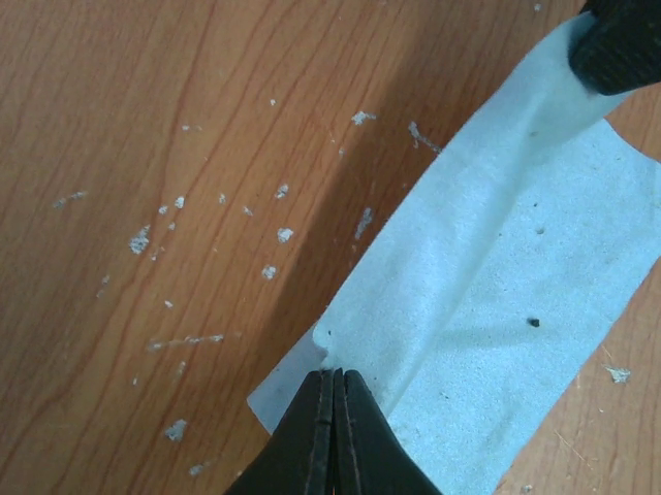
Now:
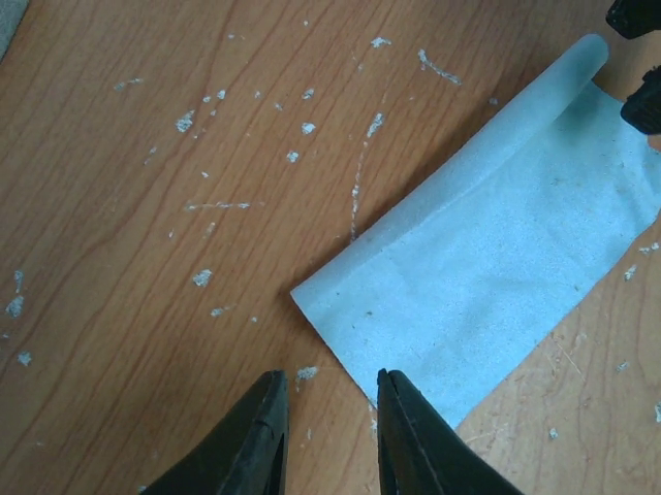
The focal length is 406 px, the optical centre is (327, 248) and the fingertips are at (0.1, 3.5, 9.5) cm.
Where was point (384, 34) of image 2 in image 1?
[367, 107]
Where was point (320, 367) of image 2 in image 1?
out of view
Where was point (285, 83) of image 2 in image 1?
[254, 180]
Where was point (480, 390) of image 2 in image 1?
out of view
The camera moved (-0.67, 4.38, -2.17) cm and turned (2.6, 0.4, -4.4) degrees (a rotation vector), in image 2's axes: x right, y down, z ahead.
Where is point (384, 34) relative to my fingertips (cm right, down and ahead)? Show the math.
In image 1: (367, 107)
Lens distortion: small
With the camera's turn undone = (367, 107) rotated by (-2.6, -0.4, 4.4) degrees = (373, 131)
Parallax in y = 131 - 34 = 97 px
Pixels from centre = 131 - 248 = -117 px
Depth = (focal length * move down - pixels from centre * move ahead) / parallax = (406 * 4.38 - (-117) * (-2.17)) / 97 = (1778.28 - 253.89) / 97 = 1524.39 / 97 = 15.7 cm
Right of the camera = (x - centre x) * depth / focal length = (384 - 327) * 15.7 / 406 = 2.2 cm
Down from the camera = (y - centre y) * depth / focal length = (34 - 248) * 15.7 / 406 = -8.3 cm
Offset = (right, down, depth) - fingertips = (2.2, -8.3, 15.7) - (0.1, 3.5, 9.5) = (2.1, -11.8, 6.2) cm
Between the fingers? no
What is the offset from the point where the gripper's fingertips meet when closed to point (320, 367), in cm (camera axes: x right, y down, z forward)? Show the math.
In image 1: out of view, so can't triangulate
Estimated depth: about 13.1 cm
Right of the camera = (x - centre x) * depth / focal length = (320 - 327) * 13.1 / 406 = -0.2 cm
Down from the camera = (y - centre y) * depth / focal length = (367 - 248) * 13.1 / 406 = 3.8 cm
Offset = (right, down, depth) - fingertips = (-0.2, 3.8, 13.1) - (0.1, 3.5, 9.5) = (-0.3, 0.3, 3.6) cm
Between the fingers? no
